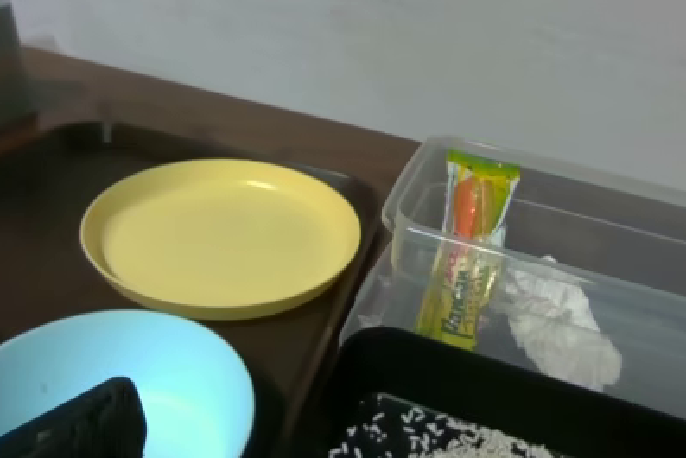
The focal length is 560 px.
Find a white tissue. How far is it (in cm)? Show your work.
Location: (572, 353)
Edge pixels: (522, 348), (590, 309)
Span in pixels = √((590 - 522)² + (348 - 309)²) = 78 px
True span ≈ 4.5 cm
Distance from the camera = focal length × true span / span in pixels = 560 × 4.5 / 78 = 32.3 cm
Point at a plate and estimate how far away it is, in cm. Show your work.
Location: (223, 237)
Edge pixels: (82, 239), (360, 239)
Span in pixels = 360 - 82 = 278 px
True span ≈ 18.1 cm
Distance from the camera = focal length × true span / span in pixels = 560 × 18.1 / 278 = 36.5 cm
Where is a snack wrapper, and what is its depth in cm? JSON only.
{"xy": [484, 178], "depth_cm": 35.1}
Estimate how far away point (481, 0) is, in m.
0.537
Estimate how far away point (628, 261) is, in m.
0.411
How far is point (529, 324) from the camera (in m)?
0.327
